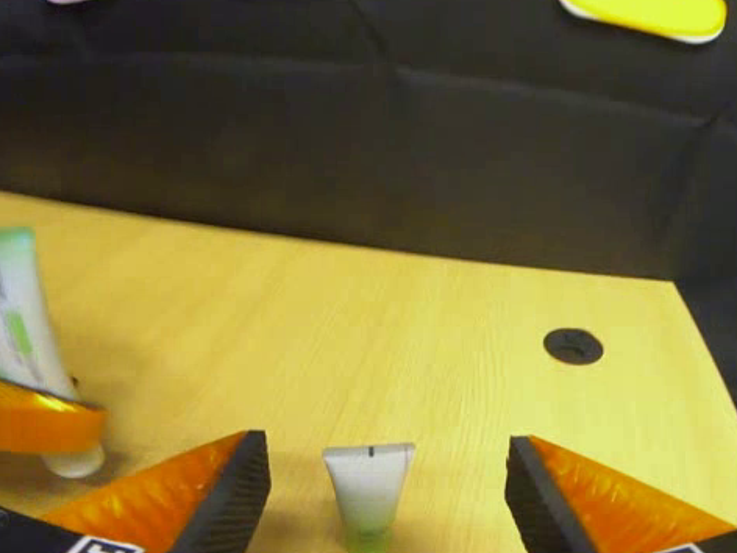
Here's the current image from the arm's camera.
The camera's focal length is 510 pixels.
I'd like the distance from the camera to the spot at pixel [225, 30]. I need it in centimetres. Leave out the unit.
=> 39.7
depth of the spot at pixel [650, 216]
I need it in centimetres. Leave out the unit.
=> 46.5
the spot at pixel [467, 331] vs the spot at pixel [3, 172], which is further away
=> spot at pixel [3, 172]
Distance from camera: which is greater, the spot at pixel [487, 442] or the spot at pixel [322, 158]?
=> spot at pixel [322, 158]
